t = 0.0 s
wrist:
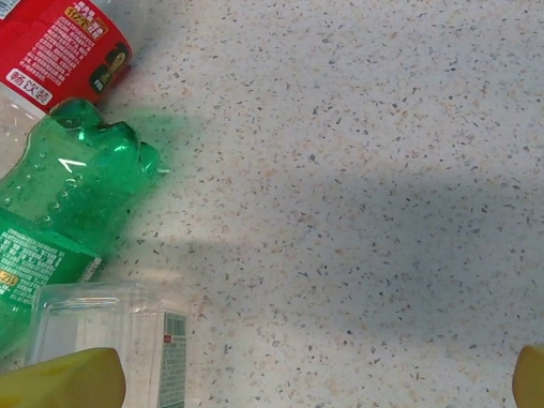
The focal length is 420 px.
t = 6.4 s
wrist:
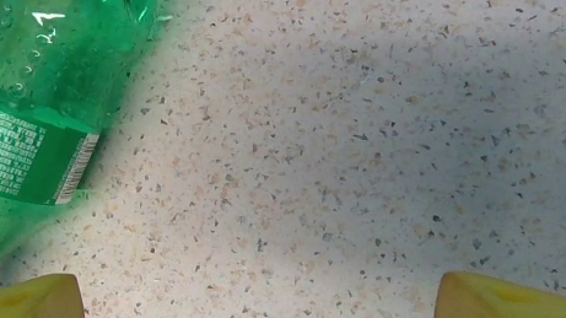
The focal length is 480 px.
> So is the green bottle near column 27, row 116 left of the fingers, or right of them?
Left.
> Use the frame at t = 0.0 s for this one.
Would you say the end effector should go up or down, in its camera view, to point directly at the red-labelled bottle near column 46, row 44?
Up.
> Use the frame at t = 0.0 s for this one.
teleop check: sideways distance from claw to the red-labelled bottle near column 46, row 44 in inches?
Left by 5.5 in.
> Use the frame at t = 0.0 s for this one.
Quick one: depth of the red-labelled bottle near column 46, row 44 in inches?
8.6 in.
